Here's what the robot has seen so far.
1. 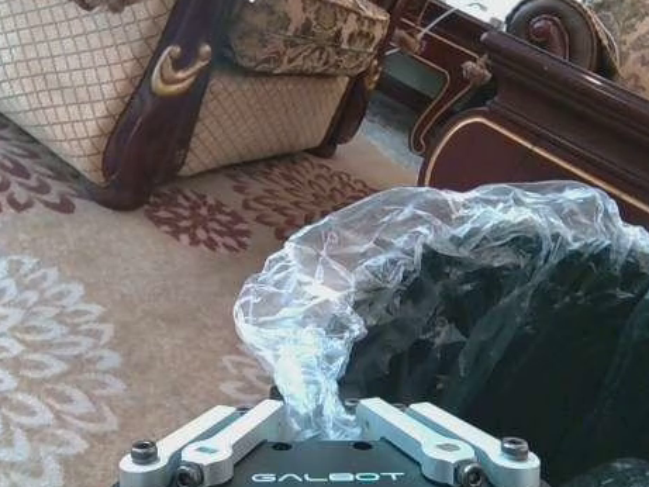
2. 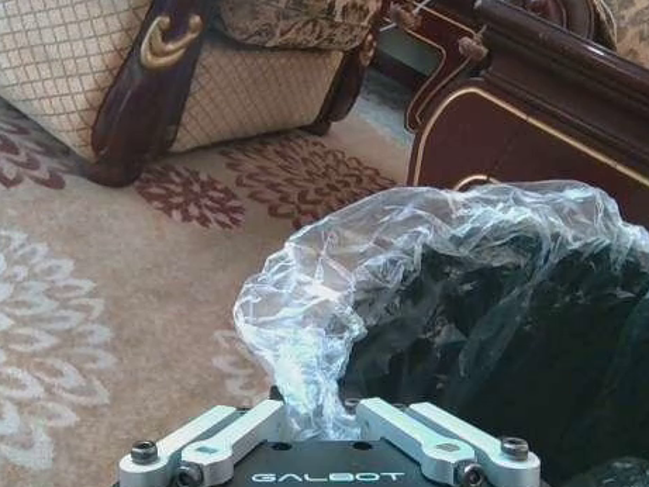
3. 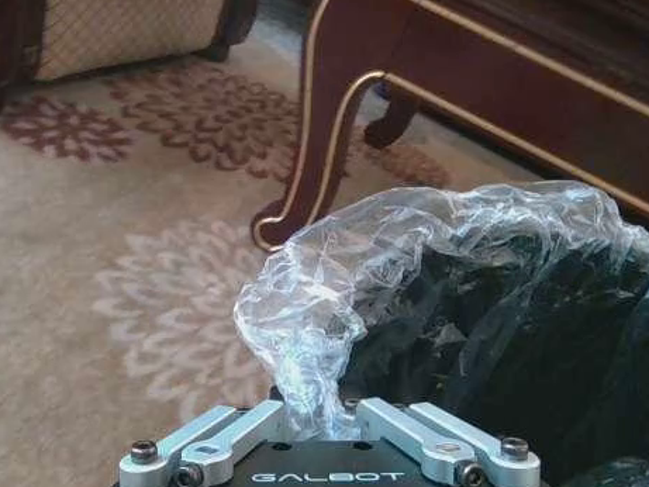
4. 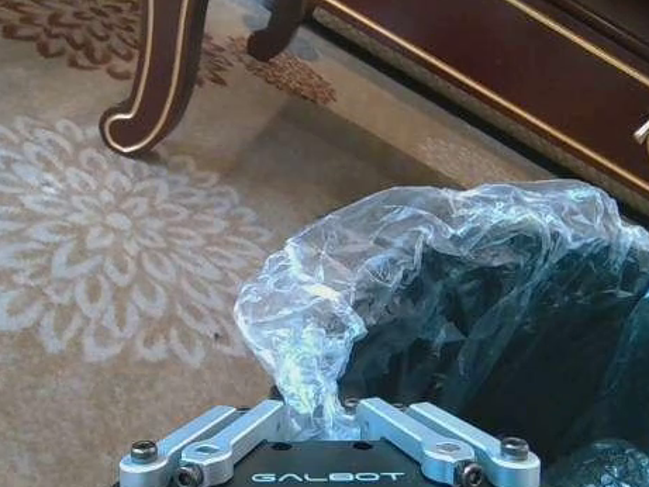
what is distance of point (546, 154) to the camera It's roughly 190.3 cm from the lens.
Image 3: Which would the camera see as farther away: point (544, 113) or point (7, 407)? Point (544, 113), it's more distant.
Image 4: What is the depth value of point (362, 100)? I'd say 154.3 cm.
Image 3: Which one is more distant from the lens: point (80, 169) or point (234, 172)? Point (234, 172) is deeper.
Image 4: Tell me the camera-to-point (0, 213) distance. It's roughly 57.9 cm from the lens.
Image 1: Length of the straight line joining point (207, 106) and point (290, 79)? My estimate is 26.9 cm.
